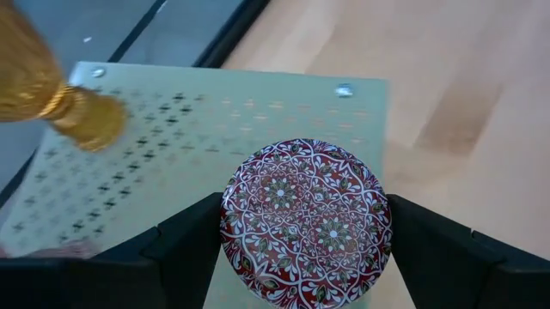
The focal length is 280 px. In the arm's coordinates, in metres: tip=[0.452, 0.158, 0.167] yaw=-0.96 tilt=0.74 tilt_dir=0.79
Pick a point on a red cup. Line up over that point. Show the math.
Red cup: pixel (306, 224)
Going straight down, the gripper lands at: (303, 205)
Gap right in the picture ≈ 0.001 m
Gap up in the picture ≈ -0.009 m
Picture right, in the arm's axes = (cos(yaw), sin(yaw)) = (cos(-0.96), sin(-0.96)) = (0.574, -0.819)
Picture up, in the arm's axes = (-sin(yaw), cos(yaw)) = (0.819, 0.574)
Move = gap right × picture right + gap up × picture up = 0.001 × (0.574, -0.819) + (-0.009) × (0.819, 0.574) = (-0.007, -0.006) m
Target = tip + move = (0.452, 0.158) + (-0.007, -0.006) = (0.445, 0.152) m
Distance to move = √((-0.007)² + (-0.006)²) = 0.009 m
Already lined up (within 0.02 m)? 0.009 < 0.02, so yes
